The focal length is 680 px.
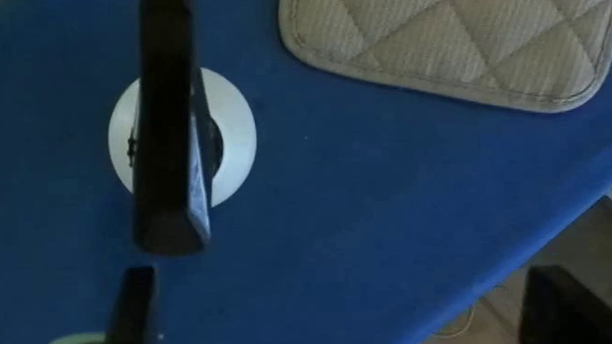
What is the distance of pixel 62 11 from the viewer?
1.320 ft

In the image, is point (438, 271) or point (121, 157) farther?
point (438, 271)

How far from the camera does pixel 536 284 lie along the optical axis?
161mm

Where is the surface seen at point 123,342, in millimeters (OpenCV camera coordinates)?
(-33, 31, 121)

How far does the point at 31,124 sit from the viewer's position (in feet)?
1.339

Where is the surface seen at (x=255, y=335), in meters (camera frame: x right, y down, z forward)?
(-0.034, 0.108, 0.444)

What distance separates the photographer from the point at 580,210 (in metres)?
0.467

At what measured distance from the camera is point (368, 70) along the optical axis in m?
0.429

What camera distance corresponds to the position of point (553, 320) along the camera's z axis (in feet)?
0.501

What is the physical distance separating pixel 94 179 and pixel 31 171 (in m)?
0.039

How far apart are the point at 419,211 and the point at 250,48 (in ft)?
0.490

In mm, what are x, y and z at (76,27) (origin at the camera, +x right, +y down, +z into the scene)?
(-140, -88, 404)

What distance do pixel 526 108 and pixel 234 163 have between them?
0.183 m

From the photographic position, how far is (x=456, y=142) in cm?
44.6

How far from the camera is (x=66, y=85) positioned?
0.408 meters

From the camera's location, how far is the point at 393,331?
0.456 meters

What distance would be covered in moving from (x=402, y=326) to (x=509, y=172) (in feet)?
0.393

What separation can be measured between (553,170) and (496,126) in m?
0.046

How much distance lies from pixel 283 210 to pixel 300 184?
2.1 cm
